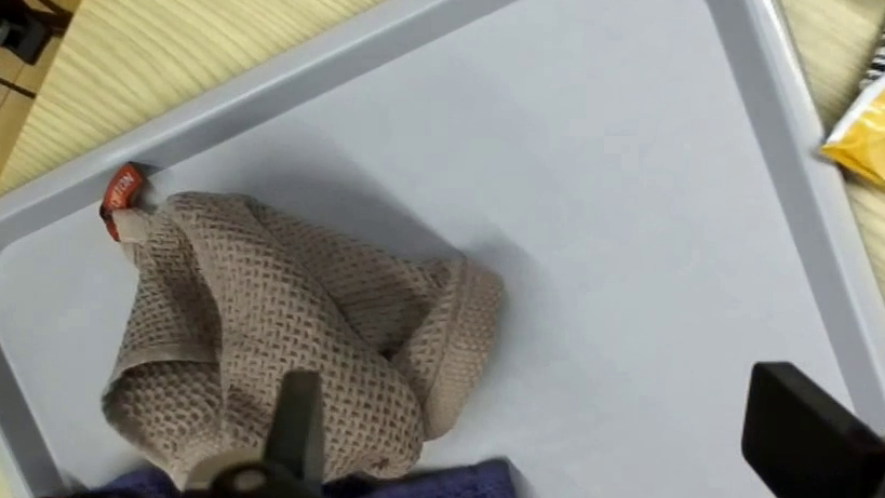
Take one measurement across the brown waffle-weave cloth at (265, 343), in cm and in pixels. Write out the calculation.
Actual size ≈ 15.5 cm
Edge pixels: (123, 334), (489, 358)
Size in the image = √((489 - 123)² + (358 - 334)²) = 367 px
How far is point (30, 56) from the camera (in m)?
0.402
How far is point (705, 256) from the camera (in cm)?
32.1
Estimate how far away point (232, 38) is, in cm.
35.7
